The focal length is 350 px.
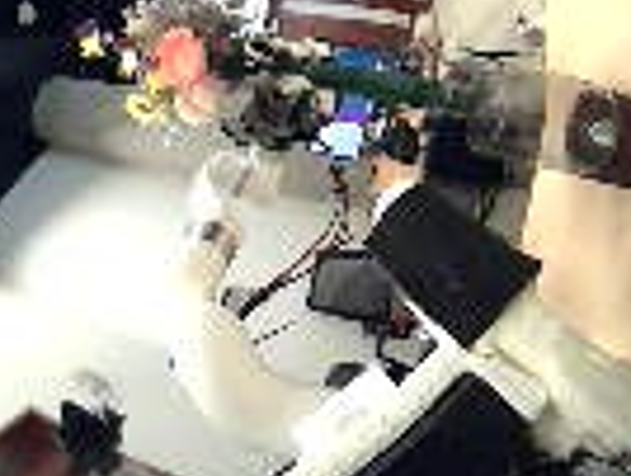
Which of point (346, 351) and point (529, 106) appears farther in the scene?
point (346, 351)

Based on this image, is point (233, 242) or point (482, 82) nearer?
point (482, 82)

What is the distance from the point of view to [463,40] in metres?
2.665

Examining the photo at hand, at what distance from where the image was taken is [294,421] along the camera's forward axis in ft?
1.073

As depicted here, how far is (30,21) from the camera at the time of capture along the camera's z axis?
6.088ft

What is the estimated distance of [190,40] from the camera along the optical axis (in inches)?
14.56

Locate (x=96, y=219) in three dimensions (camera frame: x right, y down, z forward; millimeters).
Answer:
(-1631, -75, 2370)

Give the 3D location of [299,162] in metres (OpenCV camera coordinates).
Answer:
(-0.112, -0.547, 2.602)

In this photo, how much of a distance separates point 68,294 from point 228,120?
2124mm

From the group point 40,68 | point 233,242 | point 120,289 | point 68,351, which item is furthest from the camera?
point 40,68

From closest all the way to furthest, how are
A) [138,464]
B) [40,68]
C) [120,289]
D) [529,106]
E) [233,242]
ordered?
[529,106], [233,242], [138,464], [120,289], [40,68]

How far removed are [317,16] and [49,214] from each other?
353.7 cm

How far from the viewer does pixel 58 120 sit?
234.0 cm

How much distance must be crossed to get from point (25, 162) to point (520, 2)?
168.63 inches

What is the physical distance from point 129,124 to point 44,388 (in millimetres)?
1936

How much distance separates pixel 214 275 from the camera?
19.47 inches

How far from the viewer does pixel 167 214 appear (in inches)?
99.76

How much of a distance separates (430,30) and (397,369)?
1.421 m

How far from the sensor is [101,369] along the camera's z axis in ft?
5.247

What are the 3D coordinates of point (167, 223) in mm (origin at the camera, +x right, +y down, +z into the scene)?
(-1073, -72, 2472)

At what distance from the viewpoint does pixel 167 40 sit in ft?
1.228

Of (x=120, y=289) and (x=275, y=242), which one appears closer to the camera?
(x=120, y=289)

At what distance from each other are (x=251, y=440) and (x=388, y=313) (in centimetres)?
193.6
